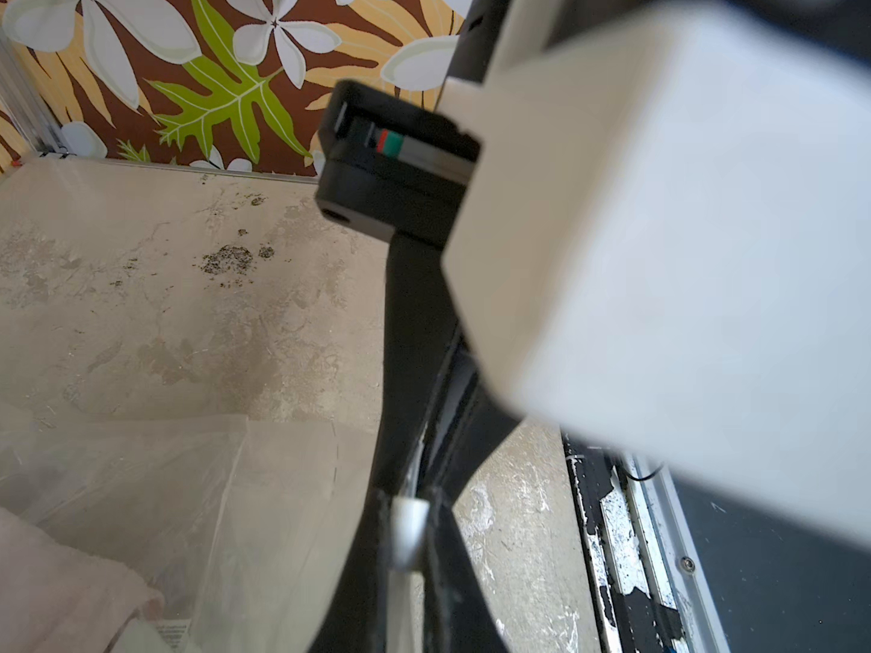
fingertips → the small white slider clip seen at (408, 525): 8 mm
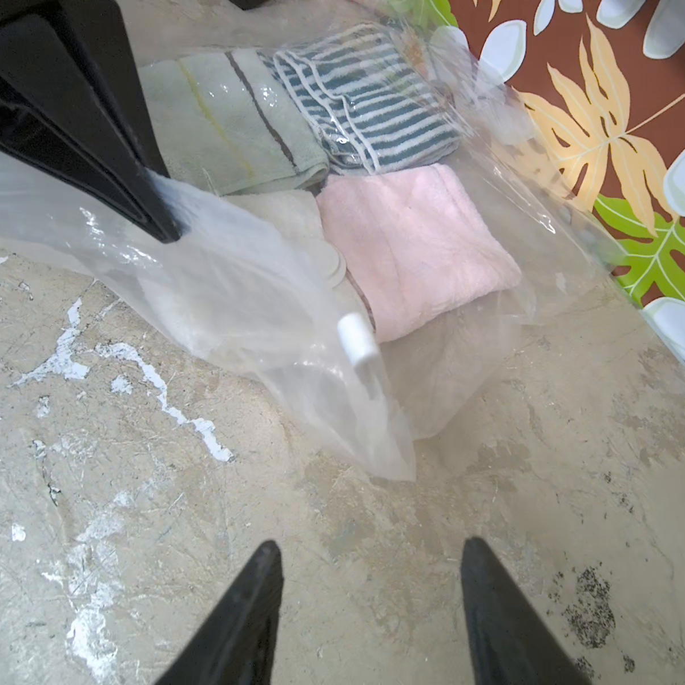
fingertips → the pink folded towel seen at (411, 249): 317 mm
